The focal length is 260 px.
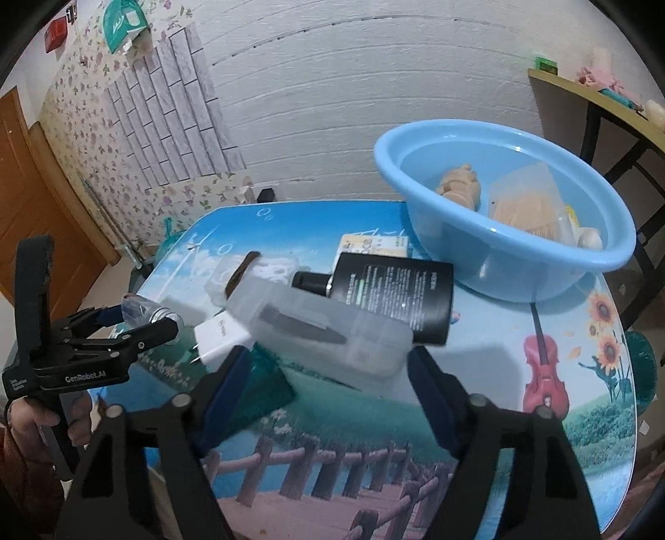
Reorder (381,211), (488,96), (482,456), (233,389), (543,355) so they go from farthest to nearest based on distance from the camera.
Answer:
(488,96) → (381,211) → (543,355) → (233,389) → (482,456)

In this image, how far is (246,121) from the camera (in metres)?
0.656

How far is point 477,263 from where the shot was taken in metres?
0.152

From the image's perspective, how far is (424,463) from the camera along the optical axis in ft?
0.383

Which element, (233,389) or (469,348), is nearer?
(233,389)

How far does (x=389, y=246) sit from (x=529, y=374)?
0.519ft

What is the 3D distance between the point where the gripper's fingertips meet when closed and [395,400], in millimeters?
63

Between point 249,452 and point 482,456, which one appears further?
point 249,452

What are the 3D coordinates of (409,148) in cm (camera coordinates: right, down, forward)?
(8.3, -13.7, 23.3)

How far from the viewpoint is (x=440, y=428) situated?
69 mm

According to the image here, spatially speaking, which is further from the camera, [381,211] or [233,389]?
[381,211]

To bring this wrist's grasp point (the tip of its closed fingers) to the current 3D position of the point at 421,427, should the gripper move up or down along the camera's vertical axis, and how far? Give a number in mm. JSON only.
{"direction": "down", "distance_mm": 56}

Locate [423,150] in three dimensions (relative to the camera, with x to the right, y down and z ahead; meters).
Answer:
(0.105, -0.145, 0.245)

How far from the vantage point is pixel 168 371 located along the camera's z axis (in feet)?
0.637

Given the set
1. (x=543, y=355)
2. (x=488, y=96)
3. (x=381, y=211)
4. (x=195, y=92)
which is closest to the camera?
(x=543, y=355)

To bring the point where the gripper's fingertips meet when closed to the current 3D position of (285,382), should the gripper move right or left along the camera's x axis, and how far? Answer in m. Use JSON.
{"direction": "left", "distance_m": 0.032}

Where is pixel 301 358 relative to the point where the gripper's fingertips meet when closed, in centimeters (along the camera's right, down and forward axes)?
(-2.0, 1.4, 3.1)

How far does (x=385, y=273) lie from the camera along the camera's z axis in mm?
180

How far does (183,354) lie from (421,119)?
71.1cm

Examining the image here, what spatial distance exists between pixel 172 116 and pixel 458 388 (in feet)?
3.471

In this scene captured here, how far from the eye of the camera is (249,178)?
0.833 meters

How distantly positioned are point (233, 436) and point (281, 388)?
53mm

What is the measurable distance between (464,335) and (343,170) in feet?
2.241

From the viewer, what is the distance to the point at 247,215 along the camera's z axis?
352mm

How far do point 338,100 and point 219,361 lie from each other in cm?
67.6

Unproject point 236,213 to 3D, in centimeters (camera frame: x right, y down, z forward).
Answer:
(-14.3, -10.2, 36.6)

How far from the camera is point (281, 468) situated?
5.09 inches
